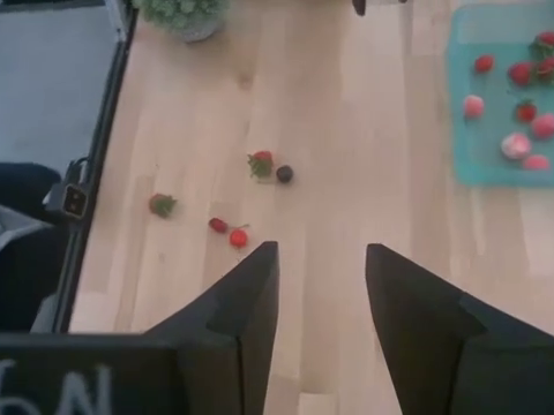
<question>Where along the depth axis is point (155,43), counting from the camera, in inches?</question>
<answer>About 26.0 in</answer>
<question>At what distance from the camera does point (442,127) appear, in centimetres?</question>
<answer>About 53.1 cm</answer>
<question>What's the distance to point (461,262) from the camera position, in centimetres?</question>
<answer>About 47.2 cm</answer>
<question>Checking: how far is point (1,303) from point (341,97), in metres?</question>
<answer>About 0.731 m</answer>
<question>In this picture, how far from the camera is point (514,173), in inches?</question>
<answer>About 19.2 in</answer>
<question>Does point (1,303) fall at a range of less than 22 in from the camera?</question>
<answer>No</answer>
